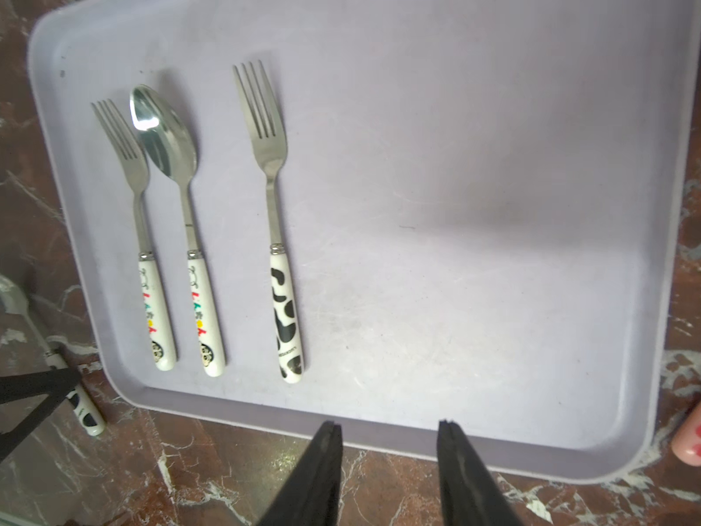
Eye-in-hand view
camera-to-cow-patterned fork @ (x=277, y=218) distance: 7.5 inches
the spoon @ (x=171, y=145) left/right of gripper: left
sideways alignment to the cow-patterned fork @ (x=277, y=218): 2.9 inches to the left
the cow-patterned fork @ (x=277, y=218) vertical displacement from gripper boresight, wrist camera: 1.1 inches up
gripper advance to level with the spoon @ (x=171, y=145): 5.5 inches
